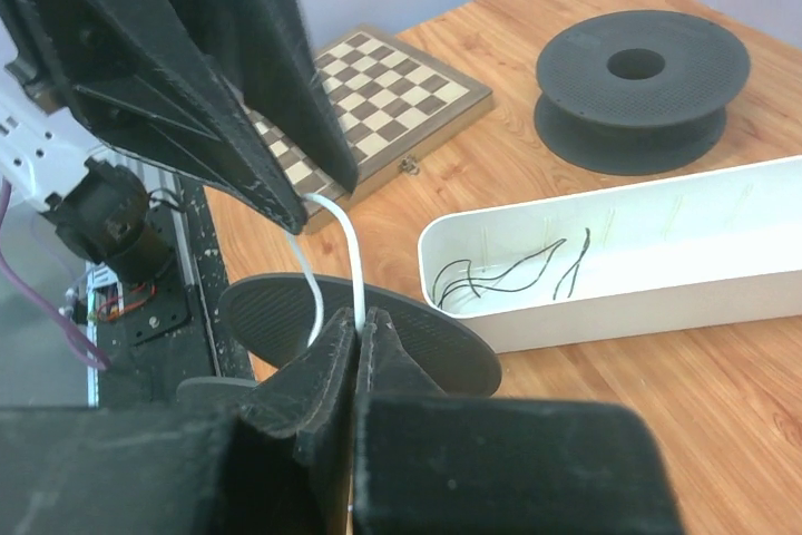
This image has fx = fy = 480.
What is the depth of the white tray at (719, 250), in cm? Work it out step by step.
True size ~ 12.0 cm
Edges: (631, 185), (650, 332)
Size in the image = sqrt((650 - 631)**2 + (332 - 185)**2) = 148 px
Distance from the camera = focal length * true size / size in the image = 480 * 12.0 / 148 = 38.9 cm
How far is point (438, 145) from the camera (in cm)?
57.9
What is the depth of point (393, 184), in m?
0.562
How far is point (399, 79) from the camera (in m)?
0.635
